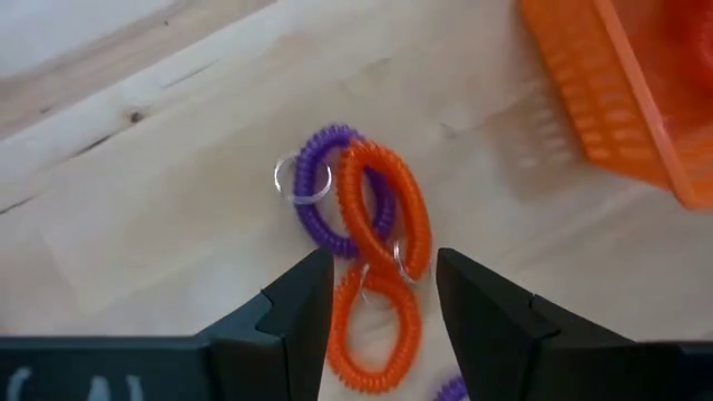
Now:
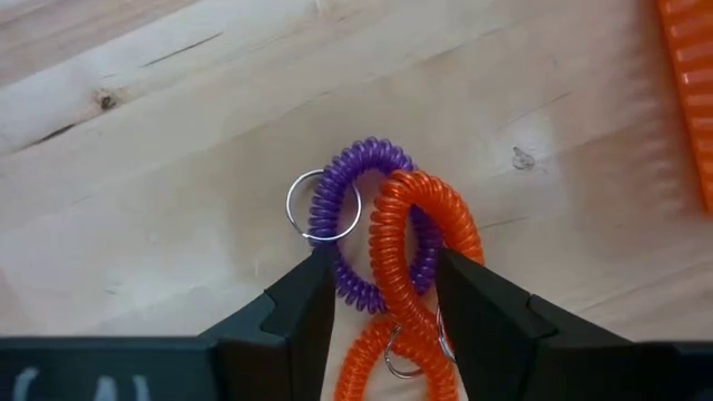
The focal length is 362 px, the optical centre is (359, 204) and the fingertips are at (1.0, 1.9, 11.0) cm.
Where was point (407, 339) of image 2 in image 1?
[376, 276]
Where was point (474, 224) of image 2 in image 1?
[417, 186]
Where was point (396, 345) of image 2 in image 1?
[368, 284]
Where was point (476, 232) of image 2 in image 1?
[419, 191]
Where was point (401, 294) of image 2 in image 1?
[368, 241]
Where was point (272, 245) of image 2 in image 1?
[264, 212]
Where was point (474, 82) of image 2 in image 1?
[405, 81]
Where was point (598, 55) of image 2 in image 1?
[491, 56]
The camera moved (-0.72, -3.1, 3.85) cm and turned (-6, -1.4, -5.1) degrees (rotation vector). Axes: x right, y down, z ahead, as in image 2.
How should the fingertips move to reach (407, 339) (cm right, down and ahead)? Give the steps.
Same point in image 1: (376, 276)
Lens distortion: small
With the camera's turn undone = (376, 276) rotated by (6, 1.4, 5.1) degrees = (380, 239)
Disparity in y = 239 - 339 = -100 px
Pixels from centre = 239 - 204 = 35 px
Depth = (focal length * move down - pixels from centre * move ahead) / disparity = (362 * (-3.1) - 35 * 3.85) / (-100) = (-1122.2 - 134.75) / (-100) = -1256.95 / (-100) = 12.6 cm
Right of the camera = (x - centre x) * depth / focal length = (407 - 359) * 12.6 / 362 = 1.7 cm
Down from the camera = (y - centre y) * depth / focal length = (339 - 204) * 12.6 / 362 = 4.7 cm
From the fingertips = (right, down, depth) - fingertips = (1.7, 4.7, 12.6) - (1.0, 1.9, 11.0) = (0.7, 2.8, 1.6) cm
Between the fingers? no
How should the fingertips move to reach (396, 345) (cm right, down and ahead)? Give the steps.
Same point in image 1: (368, 284)
Lens distortion: small
With the camera's turn undone = (368, 284) rotated by (6, 1.4, 5.1) degrees = (371, 246)
Disparity in y = 246 - 345 = -99 px
Pixels from centre = 246 - 204 = 42 px
Depth = (focal length * move down - pixels from centre * move ahead) / disparity = (362 * (-3.1) - 42 * 3.85) / (-99) = (-1122.2 - 161.7) / (-99) = -1283.9 / (-99) = 13.0 cm
Right of the camera = (x - centre x) * depth / focal length = (396 - 359) * 13.0 / 362 = 1.3 cm
Down from the camera = (y - centre y) * depth / focal length = (345 - 204) * 13.0 / 362 = 5.1 cm
From the fingertips = (right, down, depth) - fingertips = (1.3, 5.1, 13.0) - (1.0, 1.9, 11.0) = (0.3, 3.2, 2.0) cm
Between the fingers? no
